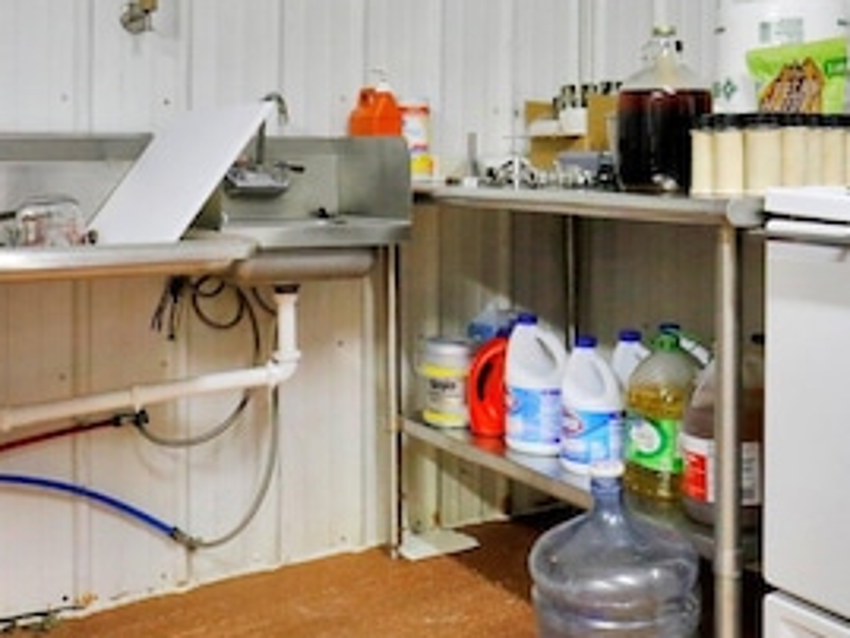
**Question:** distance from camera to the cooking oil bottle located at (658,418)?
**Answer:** 2.17 m

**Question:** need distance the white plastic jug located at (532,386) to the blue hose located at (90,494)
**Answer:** 0.88 m

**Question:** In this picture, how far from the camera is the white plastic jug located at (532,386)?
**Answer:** 2.34 m

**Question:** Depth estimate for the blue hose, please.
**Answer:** 2.40 m

